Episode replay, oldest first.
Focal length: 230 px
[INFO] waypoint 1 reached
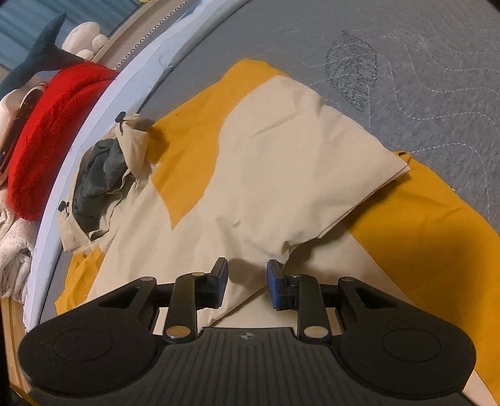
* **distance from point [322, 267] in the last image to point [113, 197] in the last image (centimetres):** 34
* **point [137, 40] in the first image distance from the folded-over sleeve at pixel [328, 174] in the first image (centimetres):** 118
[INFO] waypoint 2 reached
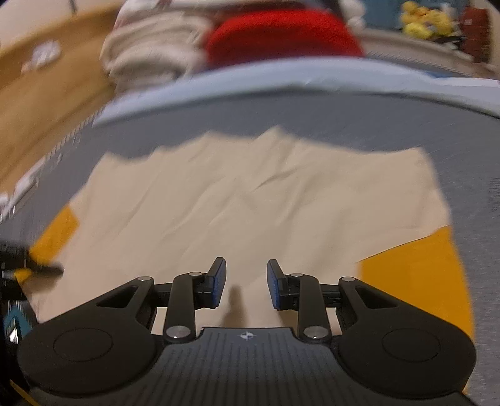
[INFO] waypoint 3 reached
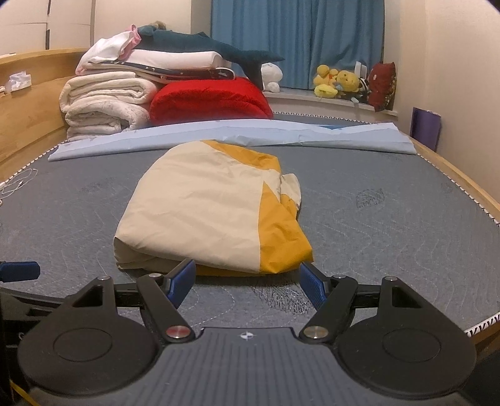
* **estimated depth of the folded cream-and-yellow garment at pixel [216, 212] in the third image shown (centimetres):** 39
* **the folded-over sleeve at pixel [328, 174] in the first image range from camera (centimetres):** 15
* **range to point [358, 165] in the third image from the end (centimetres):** 14
